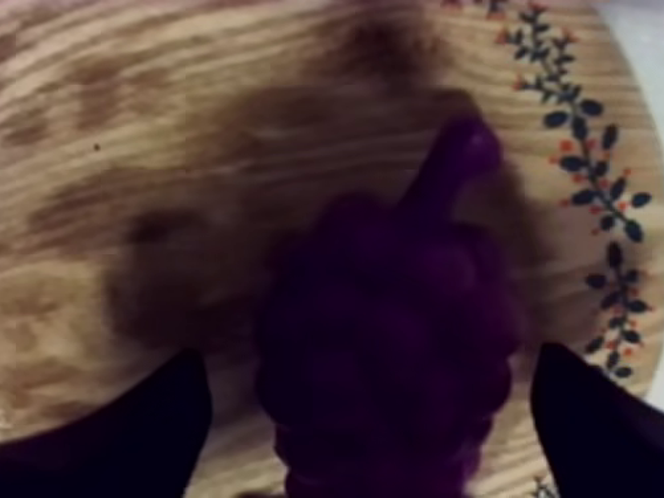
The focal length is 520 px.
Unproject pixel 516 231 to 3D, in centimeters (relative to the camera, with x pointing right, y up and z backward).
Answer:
(5.1, 0.5, -13.6)

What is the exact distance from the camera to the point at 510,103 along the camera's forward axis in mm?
125

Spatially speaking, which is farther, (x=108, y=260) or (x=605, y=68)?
(x=108, y=260)

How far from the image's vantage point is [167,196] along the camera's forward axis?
13.5 centimetres

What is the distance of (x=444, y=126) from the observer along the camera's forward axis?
0.415 ft

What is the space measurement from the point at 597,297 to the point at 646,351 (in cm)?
3.1

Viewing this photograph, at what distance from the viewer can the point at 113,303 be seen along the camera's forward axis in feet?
0.474

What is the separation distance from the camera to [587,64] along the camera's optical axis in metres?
0.119

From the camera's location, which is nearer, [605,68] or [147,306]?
[605,68]

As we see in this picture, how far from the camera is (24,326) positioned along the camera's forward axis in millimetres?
146

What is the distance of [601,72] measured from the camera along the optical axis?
120 millimetres

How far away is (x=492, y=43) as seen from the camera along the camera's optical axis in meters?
0.119

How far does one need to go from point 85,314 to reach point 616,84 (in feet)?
0.554

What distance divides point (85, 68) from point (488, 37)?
0.350 ft

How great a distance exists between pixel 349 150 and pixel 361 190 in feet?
0.036

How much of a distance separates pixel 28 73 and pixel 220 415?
0.388 feet

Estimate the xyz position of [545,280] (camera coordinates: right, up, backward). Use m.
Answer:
(0.061, -0.009, -0.140)

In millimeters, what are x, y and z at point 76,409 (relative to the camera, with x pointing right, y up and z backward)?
(-89, -54, -155)

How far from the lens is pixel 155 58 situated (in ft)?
0.402

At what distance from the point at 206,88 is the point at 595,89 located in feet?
0.339
